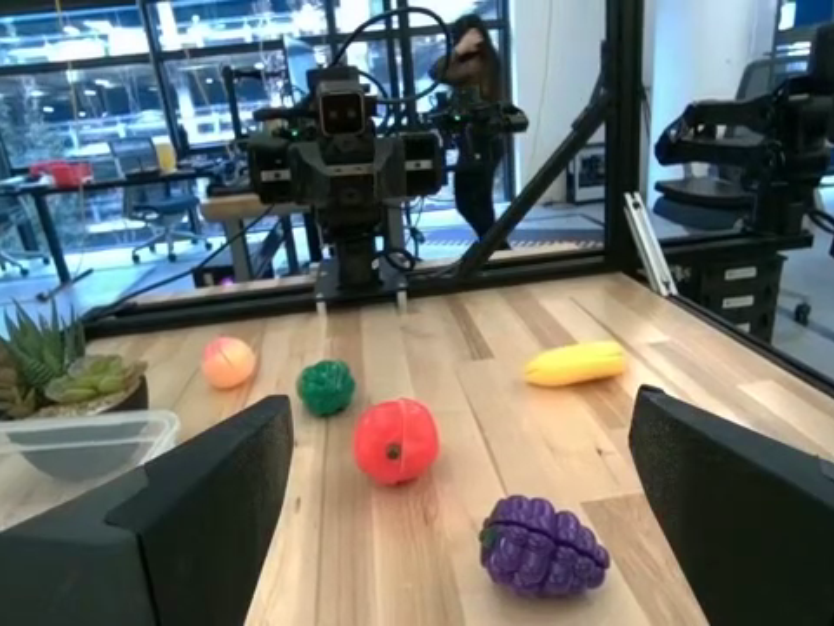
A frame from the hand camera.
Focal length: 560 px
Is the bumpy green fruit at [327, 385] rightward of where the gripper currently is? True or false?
false
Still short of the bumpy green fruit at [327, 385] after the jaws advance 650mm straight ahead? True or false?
false
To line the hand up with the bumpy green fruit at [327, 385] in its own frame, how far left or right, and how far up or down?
77mm left; 161mm down
